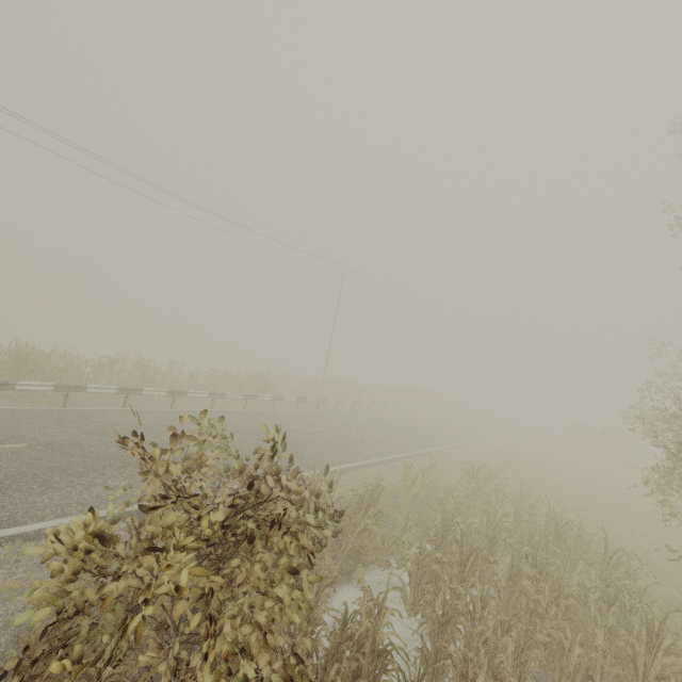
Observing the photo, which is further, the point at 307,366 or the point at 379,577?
the point at 307,366

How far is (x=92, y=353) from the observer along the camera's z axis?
2778 centimetres

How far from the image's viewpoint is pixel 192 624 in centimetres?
315

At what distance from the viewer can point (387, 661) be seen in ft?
14.4

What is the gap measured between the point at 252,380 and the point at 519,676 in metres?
18.7

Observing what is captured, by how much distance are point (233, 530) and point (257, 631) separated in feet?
3.23

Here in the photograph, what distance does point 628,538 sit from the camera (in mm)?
13344

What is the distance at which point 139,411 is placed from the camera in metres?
13.8

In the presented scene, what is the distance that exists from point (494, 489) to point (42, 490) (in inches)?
541

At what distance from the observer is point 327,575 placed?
722 cm

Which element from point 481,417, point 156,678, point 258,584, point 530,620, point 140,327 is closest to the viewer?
point 258,584

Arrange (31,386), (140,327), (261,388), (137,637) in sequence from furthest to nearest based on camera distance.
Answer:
(140,327), (261,388), (31,386), (137,637)

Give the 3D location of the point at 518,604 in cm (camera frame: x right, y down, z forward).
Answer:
(377, 560, 725)

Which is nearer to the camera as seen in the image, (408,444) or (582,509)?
(582,509)

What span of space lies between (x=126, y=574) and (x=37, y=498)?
550 cm

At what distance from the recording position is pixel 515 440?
31375 millimetres

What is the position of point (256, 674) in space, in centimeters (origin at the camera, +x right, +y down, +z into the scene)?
(-78, 306, 314)

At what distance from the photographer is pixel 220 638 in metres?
3.05

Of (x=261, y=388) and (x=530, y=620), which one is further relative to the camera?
(x=261, y=388)

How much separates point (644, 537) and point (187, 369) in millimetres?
31524
